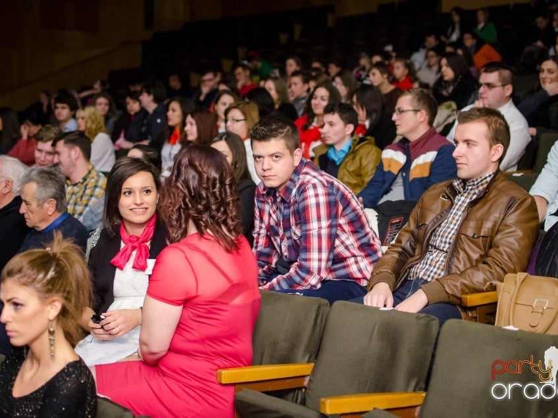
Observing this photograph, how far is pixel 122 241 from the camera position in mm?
2560

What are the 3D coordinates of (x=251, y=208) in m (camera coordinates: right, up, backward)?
(-0.13, 0.00, -3.45)

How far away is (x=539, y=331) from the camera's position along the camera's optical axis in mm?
2207

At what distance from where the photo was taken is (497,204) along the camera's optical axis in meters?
2.52

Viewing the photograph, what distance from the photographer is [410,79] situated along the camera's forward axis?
259 inches

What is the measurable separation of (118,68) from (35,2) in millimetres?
1544

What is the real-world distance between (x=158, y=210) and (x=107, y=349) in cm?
51

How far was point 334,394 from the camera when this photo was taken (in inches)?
82.3

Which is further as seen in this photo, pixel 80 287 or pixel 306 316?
pixel 306 316

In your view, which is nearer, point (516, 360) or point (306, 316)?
point (516, 360)

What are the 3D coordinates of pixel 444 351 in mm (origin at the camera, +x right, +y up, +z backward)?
(438, -379, -1906)

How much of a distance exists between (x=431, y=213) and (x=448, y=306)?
0.43 m

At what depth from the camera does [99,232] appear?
9.14 feet

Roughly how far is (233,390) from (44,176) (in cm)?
155

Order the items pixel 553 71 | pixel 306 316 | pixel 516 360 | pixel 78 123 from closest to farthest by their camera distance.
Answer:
pixel 516 360
pixel 306 316
pixel 553 71
pixel 78 123

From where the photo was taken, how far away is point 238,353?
6.68 feet

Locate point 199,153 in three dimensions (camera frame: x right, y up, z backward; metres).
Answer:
(-0.22, 0.16, -2.02)

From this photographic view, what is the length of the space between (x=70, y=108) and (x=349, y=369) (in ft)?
17.5

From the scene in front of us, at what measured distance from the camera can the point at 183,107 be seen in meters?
5.48

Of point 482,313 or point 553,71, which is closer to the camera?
point 482,313

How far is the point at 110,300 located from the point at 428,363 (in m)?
1.13

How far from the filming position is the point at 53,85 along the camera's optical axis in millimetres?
11306

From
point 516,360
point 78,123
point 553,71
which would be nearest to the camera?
point 516,360
